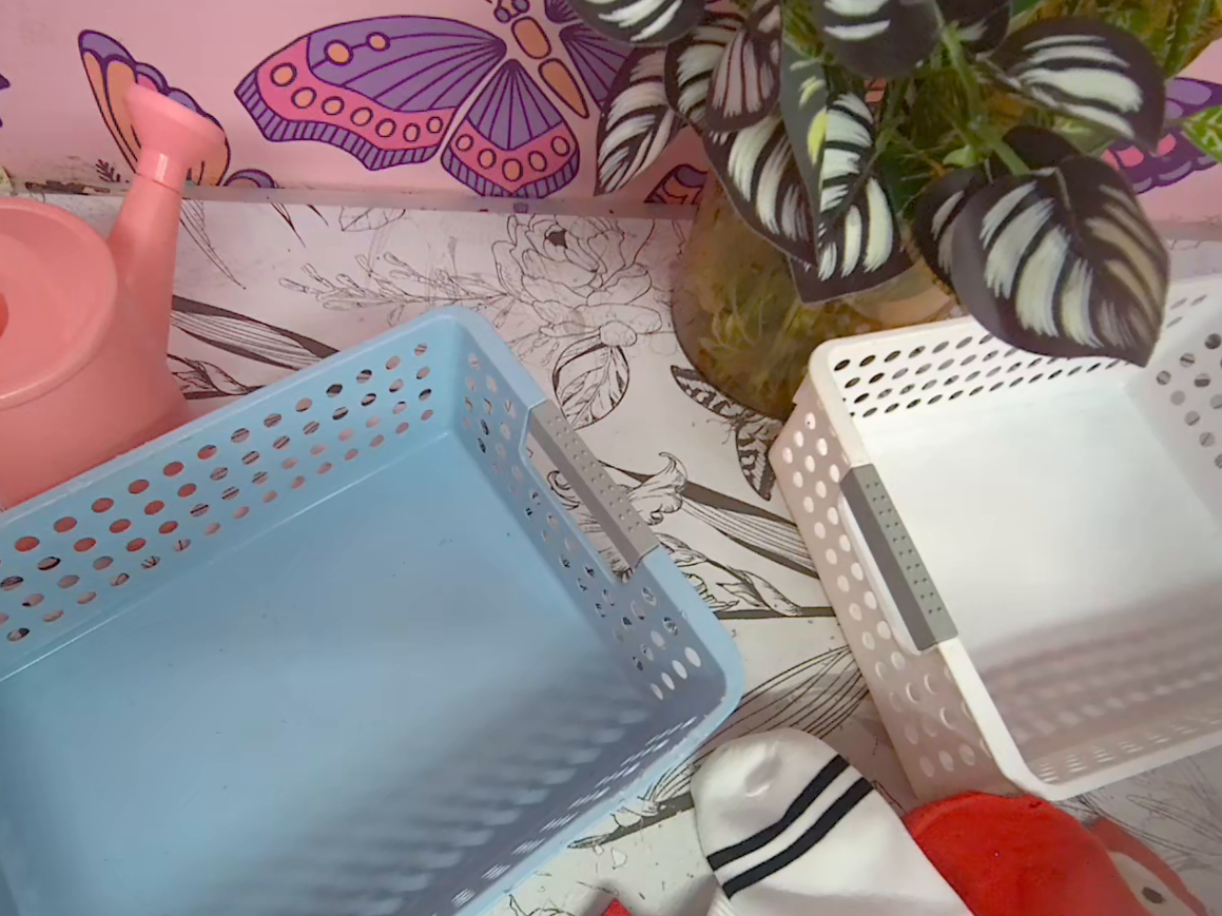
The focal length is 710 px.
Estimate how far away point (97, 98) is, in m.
0.435
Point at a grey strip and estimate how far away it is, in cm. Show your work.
Location: (869, 511)
Opposite edges: (851, 470), (937, 642)
Size in the image = √((937 − 851)² + (642 − 470)²) = 192 px
Physical size ≈ 7.8 cm
Depth = focal length × physical size / size in the image = 710 × 7.8 / 192 = 28.8 cm
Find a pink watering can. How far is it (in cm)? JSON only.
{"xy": [4, 318], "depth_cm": 27.2}
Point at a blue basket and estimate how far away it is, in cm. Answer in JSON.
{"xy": [278, 683], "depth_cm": 33.6}
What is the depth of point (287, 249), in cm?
44.3
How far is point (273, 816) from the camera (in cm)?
31.4
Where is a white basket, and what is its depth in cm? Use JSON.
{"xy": [1101, 582], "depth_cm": 40.7}
